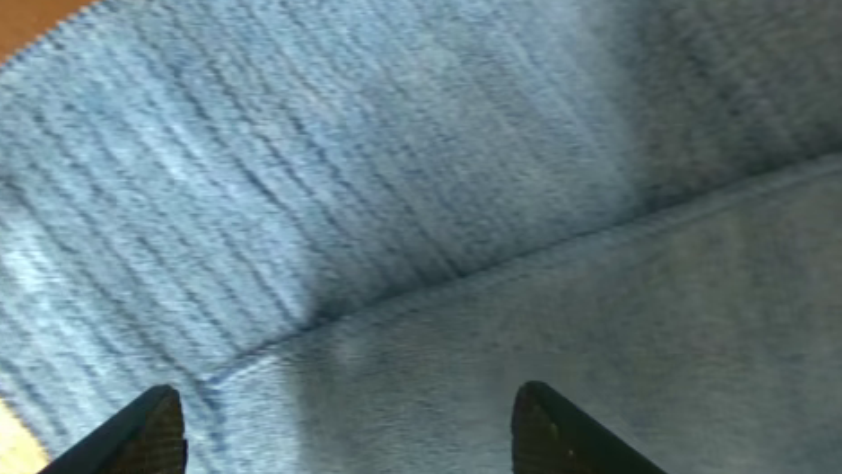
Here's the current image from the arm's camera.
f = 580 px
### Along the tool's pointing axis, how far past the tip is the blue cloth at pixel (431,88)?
2.5 inches.

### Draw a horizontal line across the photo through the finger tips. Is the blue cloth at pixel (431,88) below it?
No.

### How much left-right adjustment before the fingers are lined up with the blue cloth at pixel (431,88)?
0.8 inches to the right.

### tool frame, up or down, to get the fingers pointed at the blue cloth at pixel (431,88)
Up.

